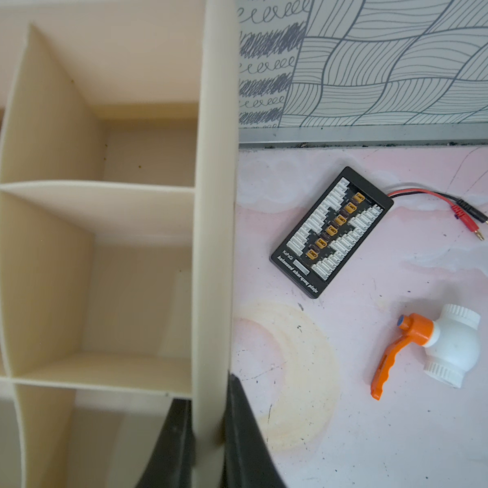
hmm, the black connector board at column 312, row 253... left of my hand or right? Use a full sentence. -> To bring the tool in line with the black connector board at column 312, row 253, nudge it right.
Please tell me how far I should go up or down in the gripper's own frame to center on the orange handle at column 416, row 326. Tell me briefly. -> You'd move 11.7 cm down.
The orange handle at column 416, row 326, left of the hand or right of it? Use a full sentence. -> With the gripper as reference, the orange handle at column 416, row 326 sits to the right.
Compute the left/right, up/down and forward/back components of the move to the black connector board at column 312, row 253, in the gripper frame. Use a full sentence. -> It's 12.4 cm right, 6.7 cm down and 21.7 cm forward in the gripper's frame.
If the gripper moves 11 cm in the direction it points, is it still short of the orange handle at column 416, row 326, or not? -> yes
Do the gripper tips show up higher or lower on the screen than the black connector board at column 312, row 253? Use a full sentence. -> In the 2D image, the gripper tips appear lower than the black connector board at column 312, row 253.
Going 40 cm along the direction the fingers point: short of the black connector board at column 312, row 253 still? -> no
